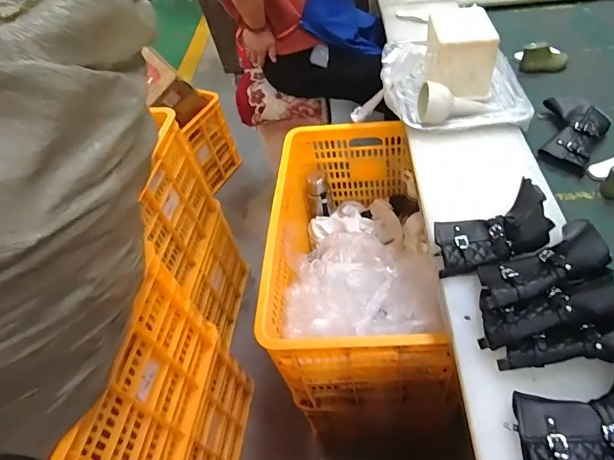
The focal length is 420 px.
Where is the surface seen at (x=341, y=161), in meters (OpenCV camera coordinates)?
(0.107, -0.202, 1.206)

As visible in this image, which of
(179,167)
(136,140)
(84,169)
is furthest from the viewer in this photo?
(179,167)

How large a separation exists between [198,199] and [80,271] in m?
0.79

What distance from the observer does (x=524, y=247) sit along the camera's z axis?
0.64m

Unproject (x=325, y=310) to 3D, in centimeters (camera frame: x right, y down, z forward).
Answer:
(4.4, 15.9, 87.8)

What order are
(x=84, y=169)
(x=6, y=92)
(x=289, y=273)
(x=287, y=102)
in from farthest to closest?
(x=287, y=102) → (x=289, y=273) → (x=84, y=169) → (x=6, y=92)

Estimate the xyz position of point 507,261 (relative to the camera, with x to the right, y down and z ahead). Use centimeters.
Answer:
(32.4, 5.0, 64.9)

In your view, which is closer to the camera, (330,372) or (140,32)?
(140,32)

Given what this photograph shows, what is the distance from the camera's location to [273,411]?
1340 mm

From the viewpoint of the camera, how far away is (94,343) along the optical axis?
63.2cm

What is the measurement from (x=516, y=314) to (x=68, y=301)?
565mm

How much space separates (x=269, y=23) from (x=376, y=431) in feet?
3.90

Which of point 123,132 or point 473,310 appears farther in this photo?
point 473,310

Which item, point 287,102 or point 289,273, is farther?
point 287,102

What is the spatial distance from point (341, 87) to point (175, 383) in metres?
0.92

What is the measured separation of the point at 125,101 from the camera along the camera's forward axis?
0.54 m

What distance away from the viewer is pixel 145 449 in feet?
2.90

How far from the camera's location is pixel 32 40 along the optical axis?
424 mm

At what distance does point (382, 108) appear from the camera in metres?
1.05

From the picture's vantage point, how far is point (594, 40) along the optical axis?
109.7cm

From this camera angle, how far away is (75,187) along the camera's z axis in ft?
1.58

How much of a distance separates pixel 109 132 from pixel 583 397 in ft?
2.20

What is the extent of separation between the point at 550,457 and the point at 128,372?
678 millimetres
